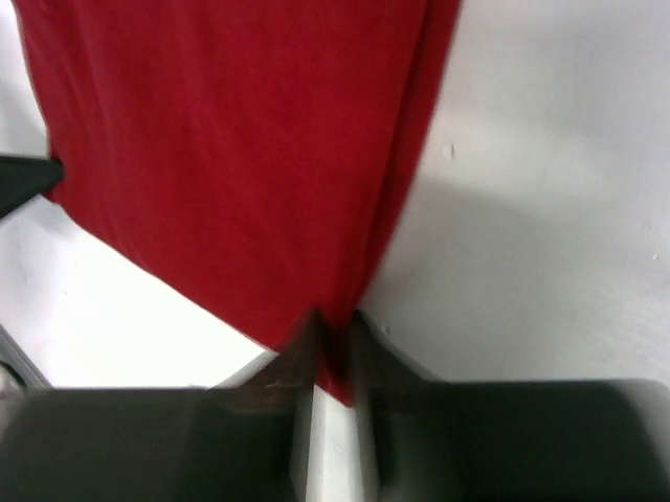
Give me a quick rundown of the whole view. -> A piece of red fabric takes up much of the view against a whitish surface. Dark, blurry gripper fingers are at the bottom around its lower corner, and another dark pointed tip touches its left edge.
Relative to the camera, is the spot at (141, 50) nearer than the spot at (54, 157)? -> Yes.
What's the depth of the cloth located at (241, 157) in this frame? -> 16.0 cm.
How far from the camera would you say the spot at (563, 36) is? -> 9.6 cm.
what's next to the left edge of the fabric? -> A dark, pointed tip is touching it there.
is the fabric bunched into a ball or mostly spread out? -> It's mostly spread out.
